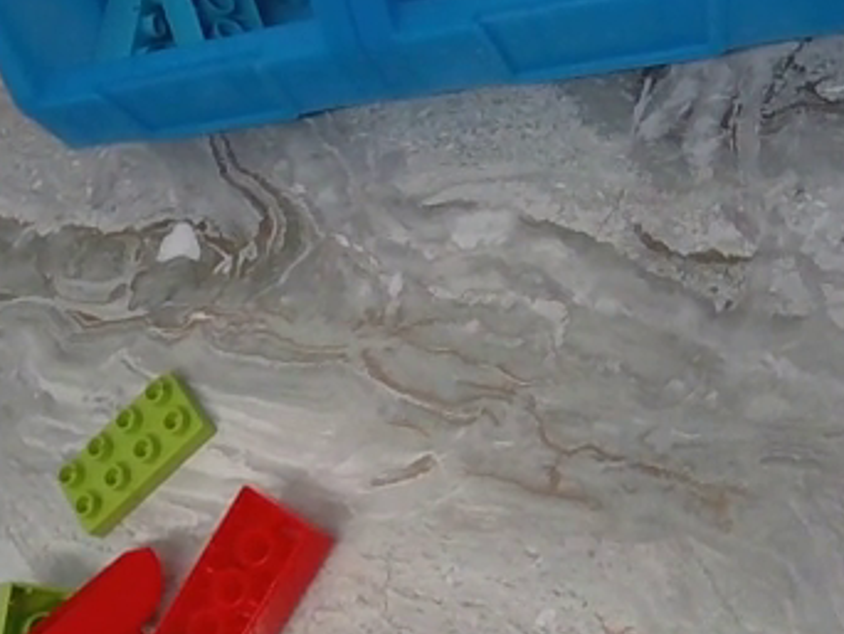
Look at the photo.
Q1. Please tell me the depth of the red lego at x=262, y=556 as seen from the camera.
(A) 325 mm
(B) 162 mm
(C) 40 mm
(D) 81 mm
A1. A

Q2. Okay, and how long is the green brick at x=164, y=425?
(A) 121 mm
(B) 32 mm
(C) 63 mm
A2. C

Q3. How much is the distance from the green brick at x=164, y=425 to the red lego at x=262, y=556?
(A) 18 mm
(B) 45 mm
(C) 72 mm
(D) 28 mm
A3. C

